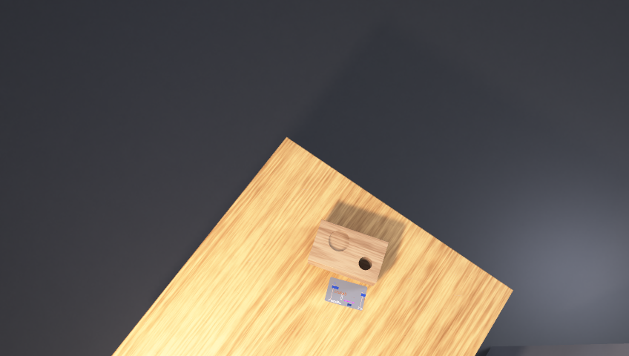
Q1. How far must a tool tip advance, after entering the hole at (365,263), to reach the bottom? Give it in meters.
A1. 0.039

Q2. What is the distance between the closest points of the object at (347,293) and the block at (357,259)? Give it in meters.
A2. 0.005

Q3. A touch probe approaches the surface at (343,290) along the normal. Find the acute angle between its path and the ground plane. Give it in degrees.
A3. 90

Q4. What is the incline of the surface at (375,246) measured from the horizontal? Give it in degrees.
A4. 0

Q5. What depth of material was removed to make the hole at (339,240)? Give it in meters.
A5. 0.005

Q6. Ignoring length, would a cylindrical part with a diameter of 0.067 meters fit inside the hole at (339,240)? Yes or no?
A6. No.

